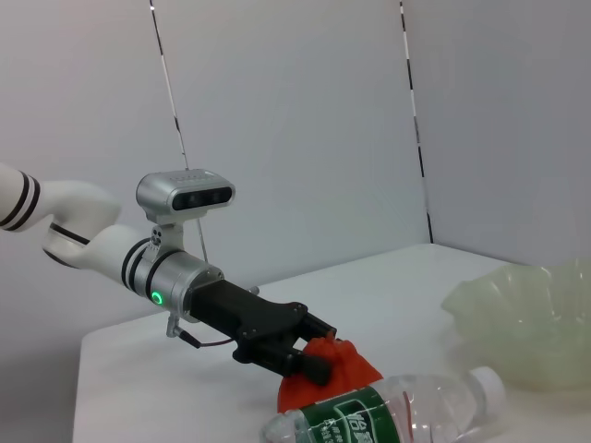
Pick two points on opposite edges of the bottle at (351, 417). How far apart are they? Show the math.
Real size ≈ 17.5 cm
Edges: (266, 426), (504, 401)
Size in pixels = √((504 - 266)² + (426 - 401)²) = 239 px
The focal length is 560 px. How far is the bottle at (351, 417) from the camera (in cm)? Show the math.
Distance from the camera = focal length · real size / size in pixels = 560 · 17.5 / 239 = 41.0 cm
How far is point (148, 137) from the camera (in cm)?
84.5
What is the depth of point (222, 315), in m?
0.488
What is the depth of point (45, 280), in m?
0.816
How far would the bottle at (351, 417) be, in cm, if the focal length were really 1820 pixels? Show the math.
Distance from the camera = focal length · real size / size in pixels = 1820 · 17.5 / 239 = 133.3 cm
